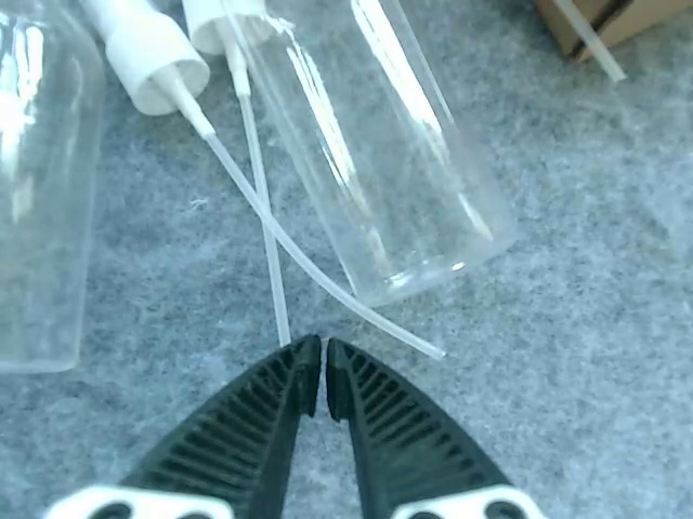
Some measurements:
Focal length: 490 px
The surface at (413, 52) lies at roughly 14.9 cm from the camera.
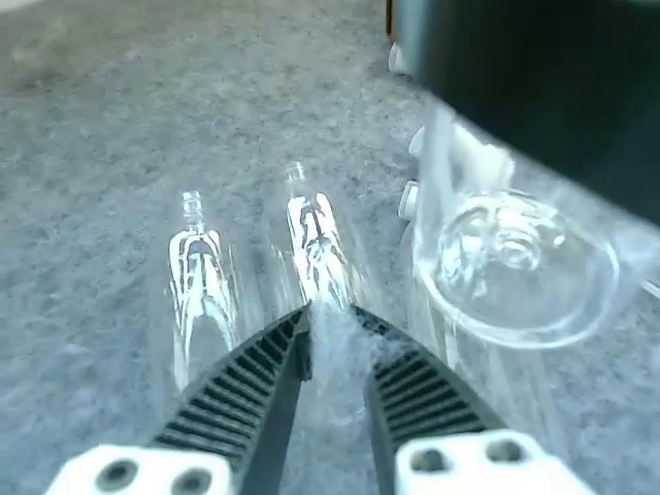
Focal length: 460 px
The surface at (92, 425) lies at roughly 18.1 cm from the camera.
